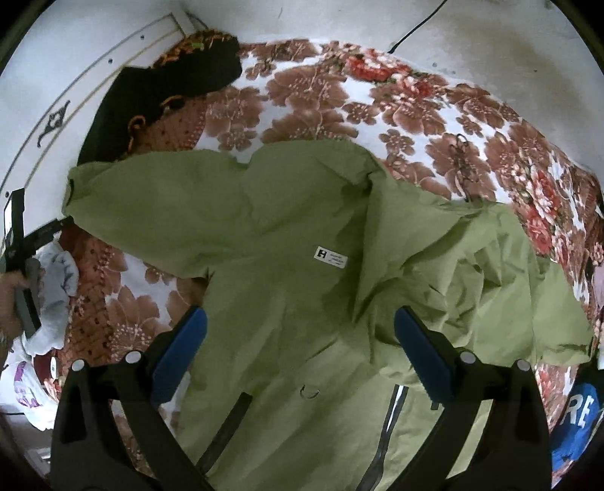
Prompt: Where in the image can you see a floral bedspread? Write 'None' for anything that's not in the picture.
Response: (415, 109)

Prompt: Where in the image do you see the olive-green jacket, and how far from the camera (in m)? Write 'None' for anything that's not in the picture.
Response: (302, 234), 0.350 metres

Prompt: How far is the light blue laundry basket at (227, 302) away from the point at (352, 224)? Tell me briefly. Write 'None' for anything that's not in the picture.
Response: None

